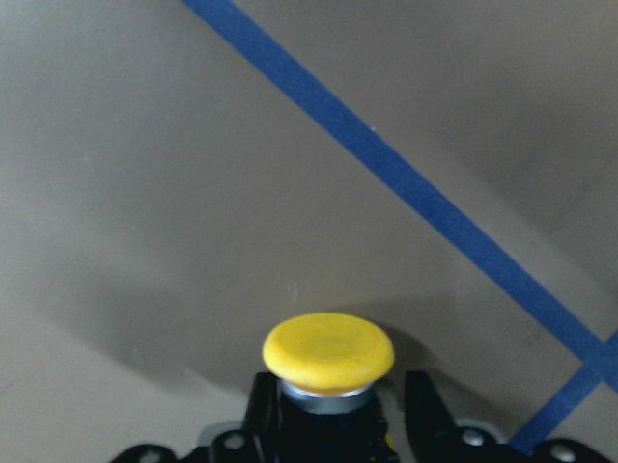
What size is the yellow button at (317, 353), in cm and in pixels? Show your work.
Actual size: about 3.9 cm
Opposite edges: (263, 353), (393, 353)
Size in the image = 393 - 263 = 130 px
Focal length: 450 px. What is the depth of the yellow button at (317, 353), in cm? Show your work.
Depth = focal length * actual size / size in the image = 450 * 3.9 / 130 = 13.5 cm
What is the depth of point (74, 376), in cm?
15.6
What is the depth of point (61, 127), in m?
0.143
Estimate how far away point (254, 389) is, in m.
0.141
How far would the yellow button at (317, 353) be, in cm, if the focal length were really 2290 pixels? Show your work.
Depth = focal length * actual size / size in the image = 2290 * 3.9 / 130 = 68.7 cm
